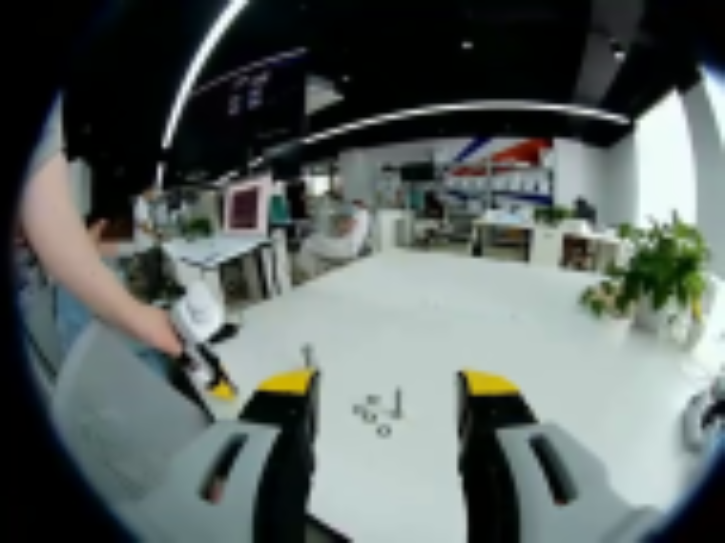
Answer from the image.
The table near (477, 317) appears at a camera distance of five hundred sixty-four millimetres.
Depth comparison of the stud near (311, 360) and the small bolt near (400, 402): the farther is the stud.
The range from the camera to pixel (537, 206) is four thousand two hundred thirteen millimetres.
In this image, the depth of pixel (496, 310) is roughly five hundred eighty-eight millimetres.
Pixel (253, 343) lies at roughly four hundred seventy-four millimetres from the camera.
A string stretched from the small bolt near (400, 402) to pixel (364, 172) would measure six thousand four hundred twenty-six millimetres.
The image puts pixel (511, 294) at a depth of six hundred eighty-two millimetres.
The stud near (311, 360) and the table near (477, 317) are four hundred eleven millimetres apart.
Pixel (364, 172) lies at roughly six thousand forty-six millimetres from the camera.
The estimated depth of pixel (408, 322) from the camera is five hundred sixty-six millimetres.
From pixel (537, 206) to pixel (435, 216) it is two thousand three hundred fifteen millimetres.
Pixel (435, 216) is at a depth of four thousand nine hundred thirty-one millimetres.
